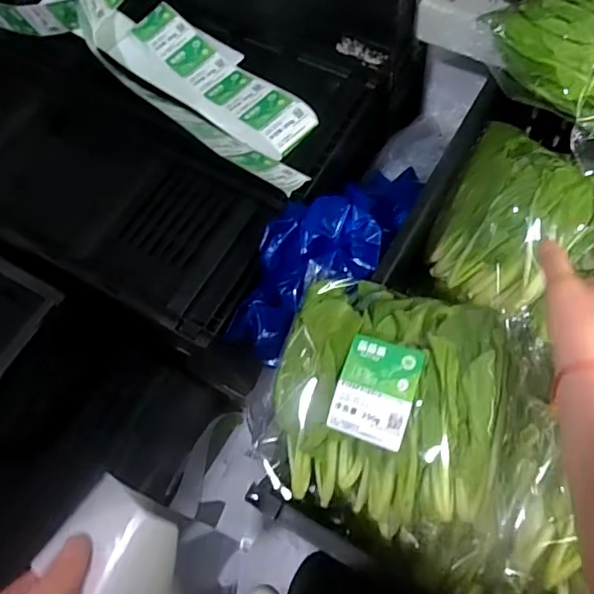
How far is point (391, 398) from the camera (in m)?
0.400
